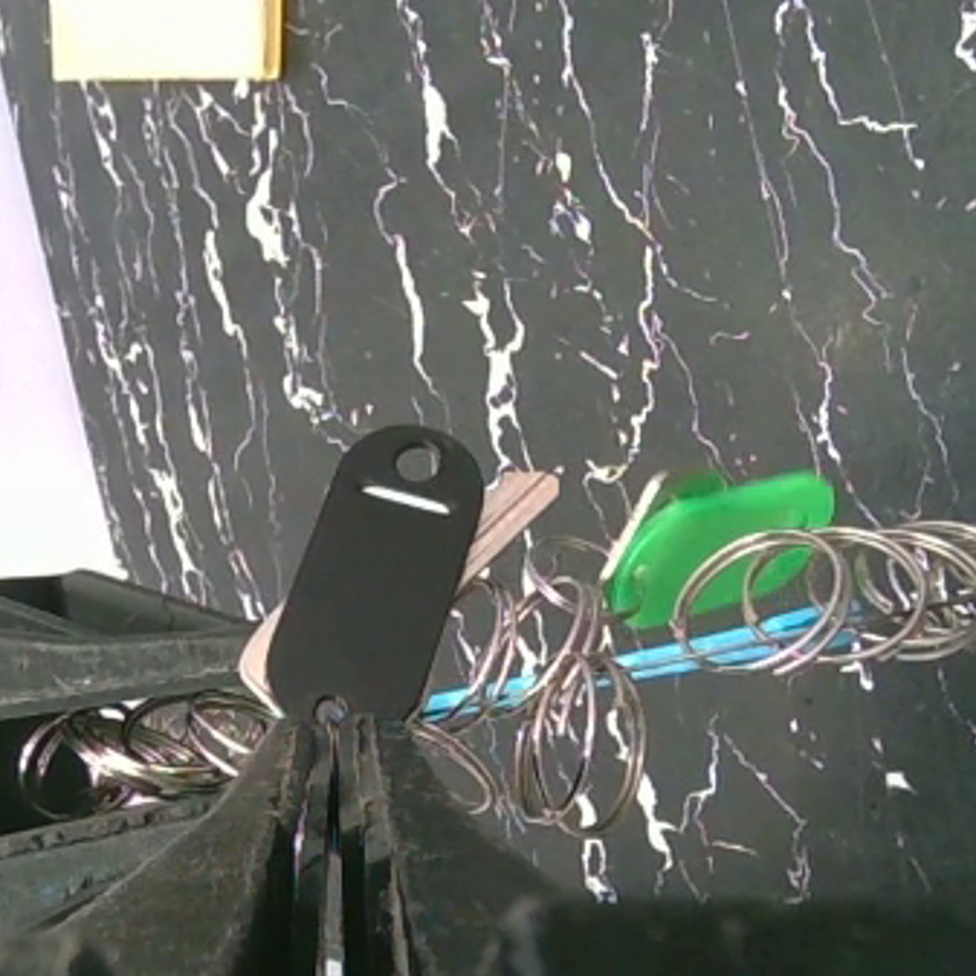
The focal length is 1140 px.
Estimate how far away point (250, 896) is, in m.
0.085
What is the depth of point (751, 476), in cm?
33.9
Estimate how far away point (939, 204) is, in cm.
27.9
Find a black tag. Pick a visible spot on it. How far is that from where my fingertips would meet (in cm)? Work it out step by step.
Where the fingertips would meet: at (301, 718), depth ~ 14.9 cm
Black tag: at (357, 635), depth ~ 16.0 cm
Ahead = object depth - fingertip depth = 16.0 - 14.9 = 1.1 cm
Right of the fingertips ~ 0.7 cm
Down from the fingertips ~ -1.0 cm
Total distance = sqrt(ahead**2 + right**2 + down**2) = sqrt(1.1**2 + 0.7**2 + (-1.0)**2) = 1.6 cm
